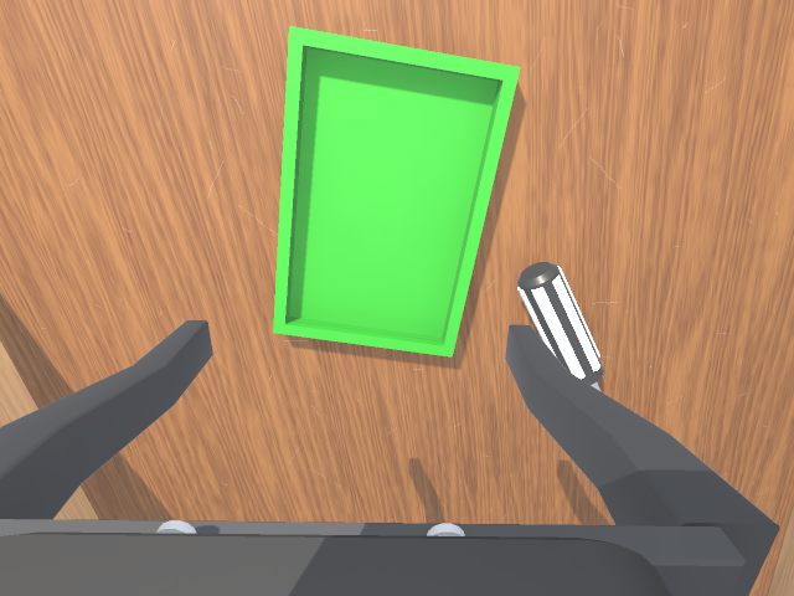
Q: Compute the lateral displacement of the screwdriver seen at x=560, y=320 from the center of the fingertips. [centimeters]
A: Estimate: 10.0 cm to the right.
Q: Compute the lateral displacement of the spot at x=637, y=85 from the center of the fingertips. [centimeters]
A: Estimate: 12.9 cm to the right.
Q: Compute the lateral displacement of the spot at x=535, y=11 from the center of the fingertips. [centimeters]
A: Estimate: 7.5 cm to the right.
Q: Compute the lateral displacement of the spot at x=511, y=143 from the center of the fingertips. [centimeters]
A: Estimate: 7.0 cm to the right.
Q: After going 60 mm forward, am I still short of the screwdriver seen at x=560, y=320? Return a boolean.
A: true
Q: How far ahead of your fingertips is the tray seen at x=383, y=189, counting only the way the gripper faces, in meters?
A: 0.124 m along the approach axis.
